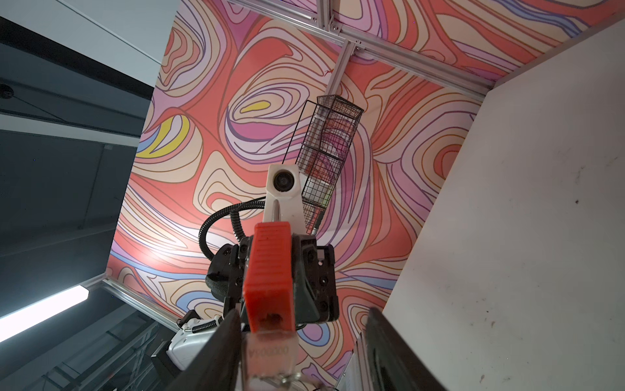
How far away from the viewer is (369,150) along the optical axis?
0.656 metres

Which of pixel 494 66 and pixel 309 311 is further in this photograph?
pixel 494 66

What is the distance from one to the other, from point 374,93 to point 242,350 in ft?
2.268

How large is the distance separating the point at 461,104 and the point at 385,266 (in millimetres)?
483

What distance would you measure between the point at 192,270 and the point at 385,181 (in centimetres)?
70.8

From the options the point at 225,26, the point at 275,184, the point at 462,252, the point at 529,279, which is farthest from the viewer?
the point at 225,26

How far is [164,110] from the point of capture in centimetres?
74.2

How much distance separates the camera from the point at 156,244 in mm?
787

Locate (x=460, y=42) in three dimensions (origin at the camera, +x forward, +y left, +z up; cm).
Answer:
(49.8, -36.6, 32.5)

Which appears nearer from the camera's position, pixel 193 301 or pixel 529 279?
pixel 529 279

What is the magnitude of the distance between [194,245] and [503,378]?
0.791 metres

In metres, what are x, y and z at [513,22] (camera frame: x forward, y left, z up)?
(0.404, -0.394, 0.297)

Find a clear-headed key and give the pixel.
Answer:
(267, 355)

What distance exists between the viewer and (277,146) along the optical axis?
695 millimetres

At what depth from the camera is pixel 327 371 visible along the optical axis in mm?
726

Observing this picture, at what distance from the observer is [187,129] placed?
73.6 cm

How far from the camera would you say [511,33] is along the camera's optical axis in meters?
0.423

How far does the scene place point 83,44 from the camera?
1.383m
